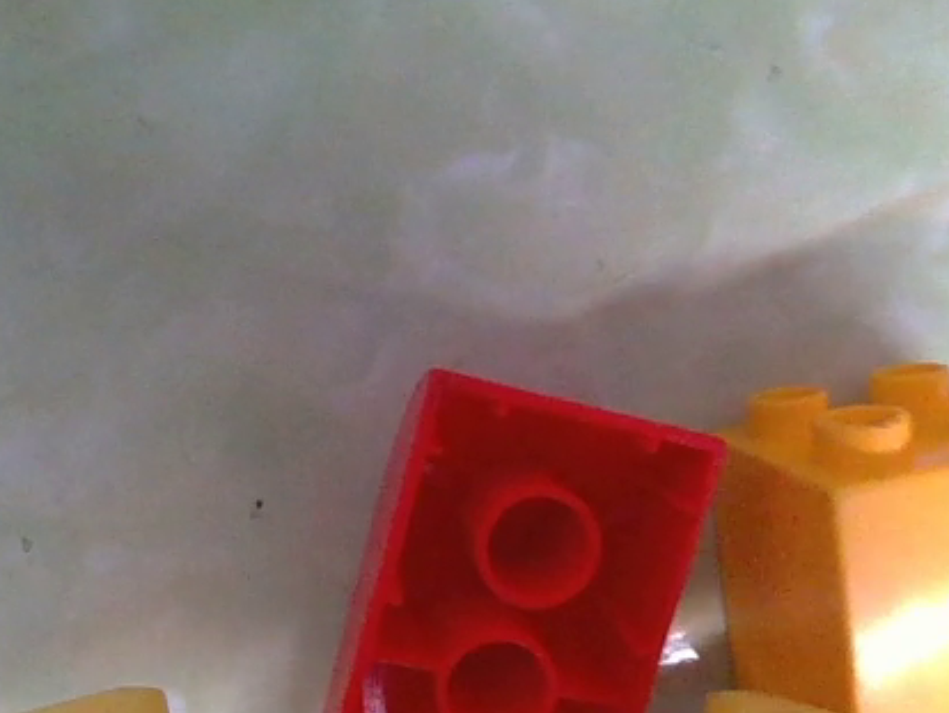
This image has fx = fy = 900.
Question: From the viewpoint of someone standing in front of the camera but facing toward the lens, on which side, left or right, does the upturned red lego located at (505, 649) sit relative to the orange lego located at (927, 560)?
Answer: right

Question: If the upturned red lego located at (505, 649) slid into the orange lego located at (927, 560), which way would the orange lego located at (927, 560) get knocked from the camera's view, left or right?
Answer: right

